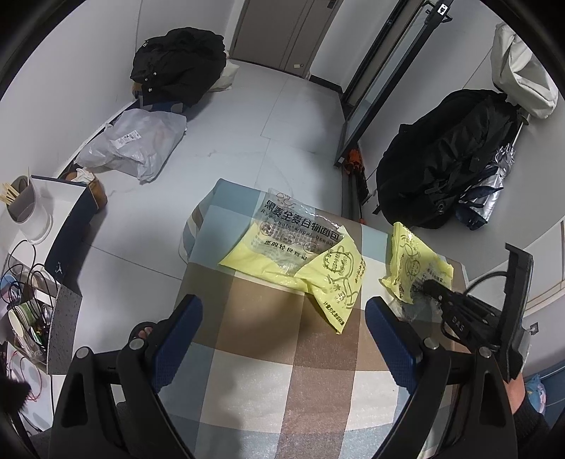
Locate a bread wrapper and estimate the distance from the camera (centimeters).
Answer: column 300, row 244, 19 cm
